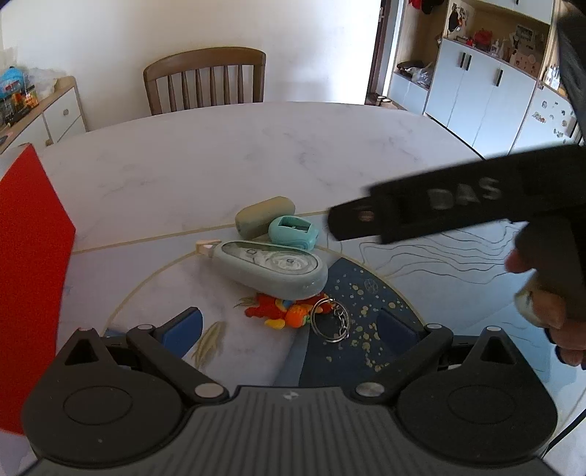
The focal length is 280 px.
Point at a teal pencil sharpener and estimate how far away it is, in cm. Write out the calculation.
Pixel: (293, 231)
Edge pixels: (269, 226), (317, 237)
Span in pixels = sqrt((317 - 269)^2 + (237 - 226)^2) = 49 px
Actual span: about 3.9 cm
Distance = focal length * actual span / span in pixels = 280 * 3.9 / 49 = 22.3 cm
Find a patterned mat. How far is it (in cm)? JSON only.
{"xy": [438, 263], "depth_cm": 22.5}
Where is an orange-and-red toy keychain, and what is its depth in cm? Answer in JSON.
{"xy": [281, 312], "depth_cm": 17.2}
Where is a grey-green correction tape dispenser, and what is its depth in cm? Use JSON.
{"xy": [270, 269], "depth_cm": 17.7}
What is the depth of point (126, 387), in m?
0.05
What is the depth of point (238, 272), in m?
0.18
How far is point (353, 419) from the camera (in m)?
0.05
